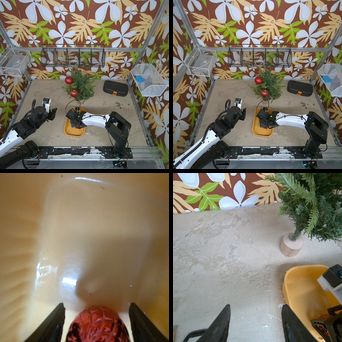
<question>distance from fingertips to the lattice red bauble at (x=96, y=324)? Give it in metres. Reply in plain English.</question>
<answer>0.012 m away.</answer>
